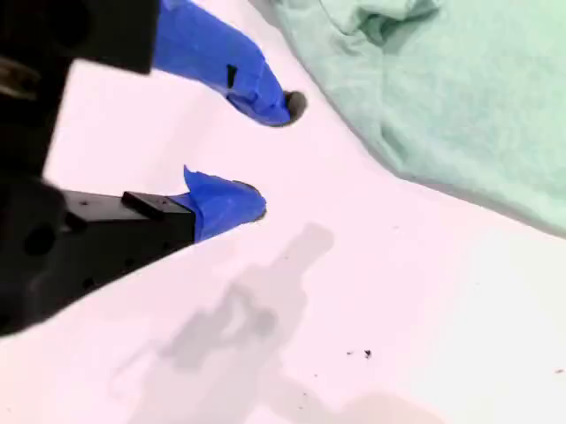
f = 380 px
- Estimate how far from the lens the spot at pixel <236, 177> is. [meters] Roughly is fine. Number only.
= 0.22
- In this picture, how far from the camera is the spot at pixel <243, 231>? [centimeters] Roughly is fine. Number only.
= 21
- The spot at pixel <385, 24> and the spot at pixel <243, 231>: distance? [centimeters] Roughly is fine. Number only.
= 15
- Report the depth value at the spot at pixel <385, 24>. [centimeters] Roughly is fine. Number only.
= 22
